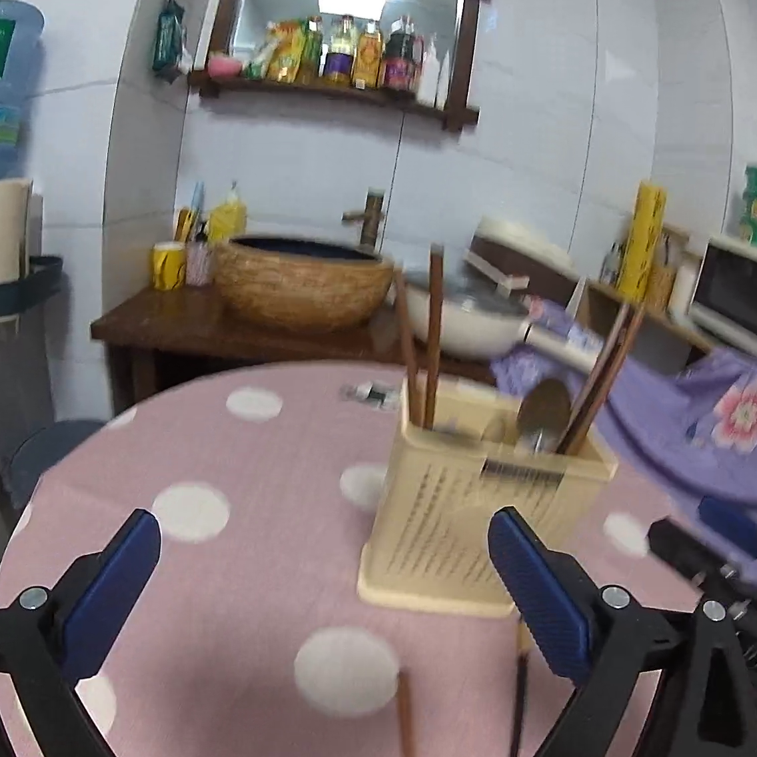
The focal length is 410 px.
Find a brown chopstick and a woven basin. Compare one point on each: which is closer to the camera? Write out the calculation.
Brown chopstick: pixel (438, 282), depth ≈ 22.2 cm
Woven basin: pixel (305, 286), depth ≈ 70.1 cm
Depths: 22.2 < 70.1
Closer to the camera: brown chopstick
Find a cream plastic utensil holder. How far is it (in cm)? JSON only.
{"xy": [423, 560], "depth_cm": 25.7}
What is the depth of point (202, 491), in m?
0.364
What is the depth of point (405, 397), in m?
0.249
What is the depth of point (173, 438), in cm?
42.7
